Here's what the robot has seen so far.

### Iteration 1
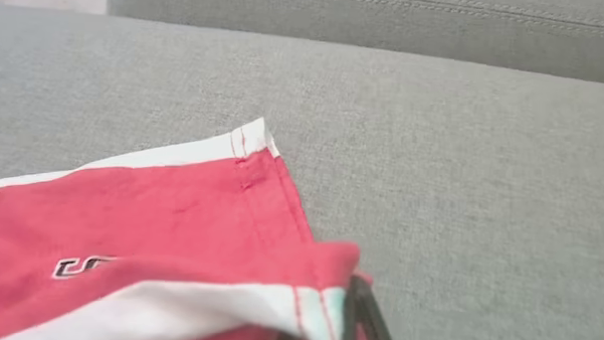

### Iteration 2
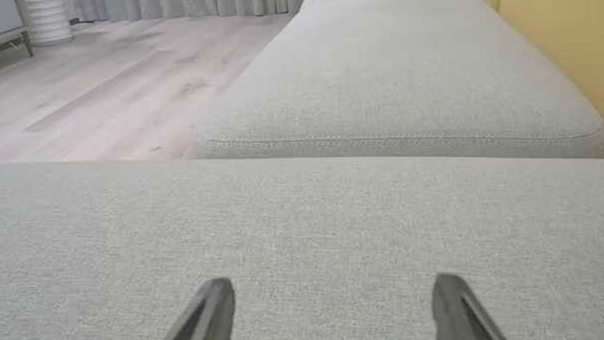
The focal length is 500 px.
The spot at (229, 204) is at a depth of 15 inches.
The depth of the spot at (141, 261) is 12 inches.
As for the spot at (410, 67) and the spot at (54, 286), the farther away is the spot at (410, 67).
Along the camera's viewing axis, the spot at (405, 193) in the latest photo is 15 inches out.
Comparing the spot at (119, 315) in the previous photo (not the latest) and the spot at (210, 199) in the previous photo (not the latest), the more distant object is the spot at (210, 199) in the previous photo (not the latest).
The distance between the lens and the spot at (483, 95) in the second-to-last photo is 12 inches.
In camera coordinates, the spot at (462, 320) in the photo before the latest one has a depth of 8 inches.
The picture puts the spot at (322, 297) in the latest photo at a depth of 10 inches.
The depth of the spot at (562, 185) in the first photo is 10 inches.
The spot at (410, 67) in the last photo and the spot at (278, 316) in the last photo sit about 22 inches from each other.
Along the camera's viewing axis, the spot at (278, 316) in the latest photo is 10 inches out.
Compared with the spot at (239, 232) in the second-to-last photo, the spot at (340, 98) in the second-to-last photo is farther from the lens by 3 inches.
